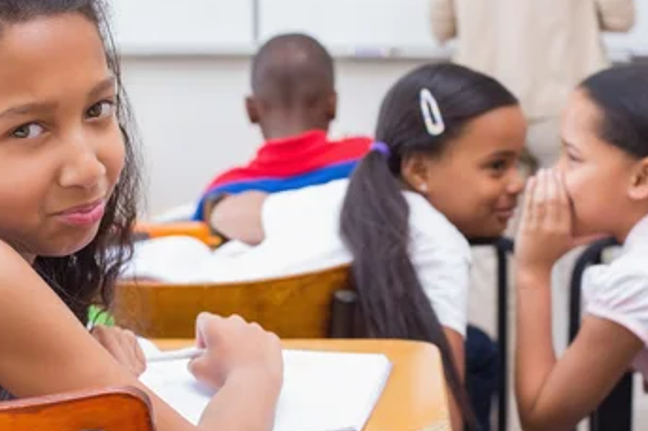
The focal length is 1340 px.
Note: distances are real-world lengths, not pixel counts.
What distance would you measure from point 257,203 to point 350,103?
6.95 ft

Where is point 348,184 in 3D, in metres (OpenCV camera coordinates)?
(0.04, -0.05, 2.04)

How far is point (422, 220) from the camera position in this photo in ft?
6.39

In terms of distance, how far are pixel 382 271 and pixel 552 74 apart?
2073mm

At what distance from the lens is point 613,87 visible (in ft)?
5.78

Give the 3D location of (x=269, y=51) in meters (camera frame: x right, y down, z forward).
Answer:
(-0.12, -0.35, 2.86)

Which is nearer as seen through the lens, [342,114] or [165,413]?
[165,413]

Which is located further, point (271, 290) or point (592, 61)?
point (592, 61)

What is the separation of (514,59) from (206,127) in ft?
3.84

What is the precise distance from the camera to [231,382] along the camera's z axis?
3.77 ft

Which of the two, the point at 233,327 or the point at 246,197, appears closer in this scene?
the point at 233,327

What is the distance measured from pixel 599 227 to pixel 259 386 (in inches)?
31.6

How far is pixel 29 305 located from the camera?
0.99 meters

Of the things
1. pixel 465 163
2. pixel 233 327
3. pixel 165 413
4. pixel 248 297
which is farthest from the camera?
pixel 465 163

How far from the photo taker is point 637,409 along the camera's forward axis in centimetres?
356

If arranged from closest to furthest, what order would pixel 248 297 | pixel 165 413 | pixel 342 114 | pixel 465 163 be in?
pixel 165 413 → pixel 248 297 → pixel 465 163 → pixel 342 114

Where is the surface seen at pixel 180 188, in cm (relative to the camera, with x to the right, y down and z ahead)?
(-48, -9, 447)

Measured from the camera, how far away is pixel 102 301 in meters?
1.40

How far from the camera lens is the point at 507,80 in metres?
3.73

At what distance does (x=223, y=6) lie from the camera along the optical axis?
170 inches

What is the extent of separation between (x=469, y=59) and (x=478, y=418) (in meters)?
1.64

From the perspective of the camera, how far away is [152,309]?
1601 millimetres

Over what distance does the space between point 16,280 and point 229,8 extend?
3.39m
